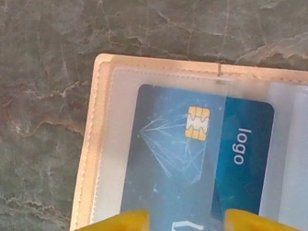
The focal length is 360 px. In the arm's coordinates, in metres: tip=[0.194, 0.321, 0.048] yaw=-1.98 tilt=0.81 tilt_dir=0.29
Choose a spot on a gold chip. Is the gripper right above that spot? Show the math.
Gold chip: pixel (197, 123)
Spot straight below the gripper: (234, 210)
Offset right in the picture ≈ -0.015 m
Offset up in the picture ≈ 0.029 m
Picture right, in the arm's axes = (cos(yaw), sin(yaw)) = (cos(-1.98), sin(-1.98)) = (-0.398, -0.917)
Picture up, in the arm's axes = (-sin(yaw), cos(yaw)) = (0.917, -0.398)
Move = offset right × picture right + offset up × picture up = -0.015 × (-0.398, -0.917) + 0.029 × (0.917, -0.398) = (0.033, 0.002) m
Target = tip + move = (0.194, 0.321) + (0.033, 0.002) = (0.227, 0.323) m
Length of the move = √(0.033² + 0.002²) = 0.033 m
Lined up (within 0.02 m)? 0.033 ≥ 0.02, so no
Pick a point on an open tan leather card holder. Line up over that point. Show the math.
Open tan leather card holder: pixel (88, 151)
Spot straight below the gripper: (234, 210)
Offset right in the picture ≈ -0.072 m
Offset up in the picture ≈ 0.018 m
Picture right, in the arm's axes = (cos(yaw), sin(yaw)) = (cos(-1.98), sin(-1.98)) = (-0.398, -0.917)
Picture up, in the arm's axes = (-sin(yaw), cos(yaw)) = (0.917, -0.398)
Move = offset right × picture right + offset up × picture up = -0.072 × (-0.398, -0.917) + 0.018 × (0.917, -0.398) = (0.045, 0.059) m
Target = tip + move = (0.194, 0.321) + (0.045, 0.059) = (0.239, 0.380) m
Length of the move = √(0.045² + 0.059²) = 0.074 m
Lined up before the move (within 0.02 m)? 0.074 ≥ 0.02, so no
